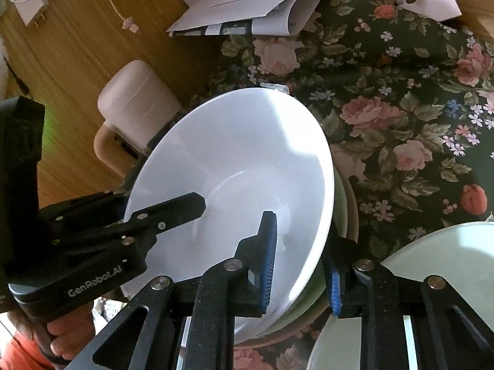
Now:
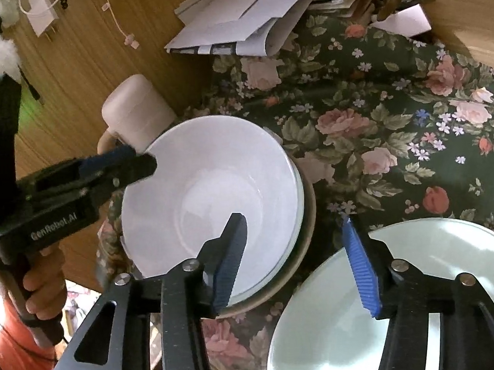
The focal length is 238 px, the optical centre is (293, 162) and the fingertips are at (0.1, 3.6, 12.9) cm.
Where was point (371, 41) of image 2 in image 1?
[401, 23]
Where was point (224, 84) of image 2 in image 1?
[234, 69]
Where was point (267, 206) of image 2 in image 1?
[297, 204]
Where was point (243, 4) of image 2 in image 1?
out of view
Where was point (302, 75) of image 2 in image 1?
[324, 59]
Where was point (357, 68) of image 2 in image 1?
[386, 53]
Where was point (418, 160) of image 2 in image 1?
[454, 155]
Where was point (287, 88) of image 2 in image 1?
[305, 73]
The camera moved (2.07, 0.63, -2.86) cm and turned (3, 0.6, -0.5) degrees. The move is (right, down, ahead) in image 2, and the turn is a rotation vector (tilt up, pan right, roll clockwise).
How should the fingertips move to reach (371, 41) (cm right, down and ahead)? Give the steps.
Match in image 1: (401, 23)
Lens distortion: too large to triangulate
Depth by eye ≈ 22.0 cm
Right of the camera ≈ 8.3 cm
Down from the camera ≈ -12.9 cm
Offset = (right, down, depth) - fingertips = (8.3, -12.9, 22.0) - (0.1, 3.6, 12.9) = (8.2, -16.5, 9.1) cm
Between the fingers? no
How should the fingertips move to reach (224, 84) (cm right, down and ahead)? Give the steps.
Match in image 1: (234, 69)
Lens distortion: small
Corrected for the turn = (234, 69) rotated by (-3, -0.6, 0.5) degrees = (233, 82)
Parallax in x = 233 - 224 = 9 px, too small to triangulate
Depth by eye ≈ 32.2 cm
Right of the camera ≈ -9.9 cm
Down from the camera ≈ -11.3 cm
Offset = (right, down, depth) - fingertips = (-9.9, -11.3, 32.2) - (0.1, 3.6, 12.9) = (-10.0, -14.9, 19.3) cm
Between the fingers? no
